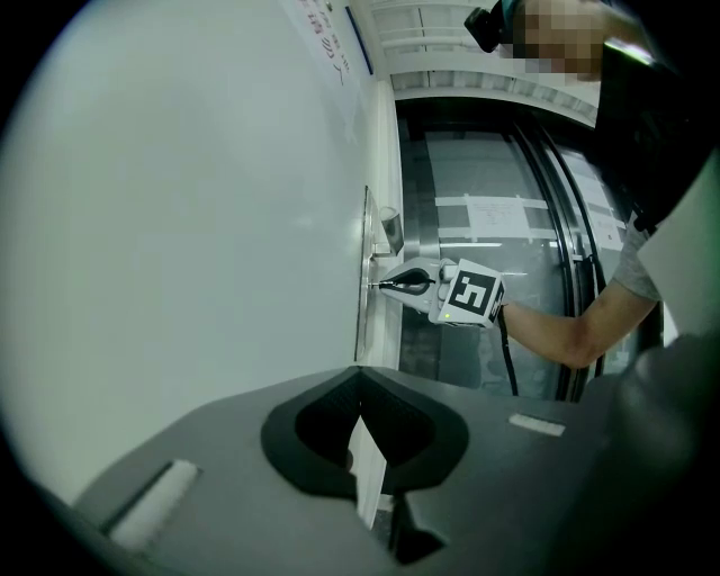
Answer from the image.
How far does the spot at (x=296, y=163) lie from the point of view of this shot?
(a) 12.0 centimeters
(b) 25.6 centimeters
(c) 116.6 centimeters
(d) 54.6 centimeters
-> a
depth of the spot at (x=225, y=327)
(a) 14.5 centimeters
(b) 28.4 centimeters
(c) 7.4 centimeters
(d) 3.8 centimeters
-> c
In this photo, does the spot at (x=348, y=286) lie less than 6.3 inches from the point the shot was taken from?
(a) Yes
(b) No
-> b
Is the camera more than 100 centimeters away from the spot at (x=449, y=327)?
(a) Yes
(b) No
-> b
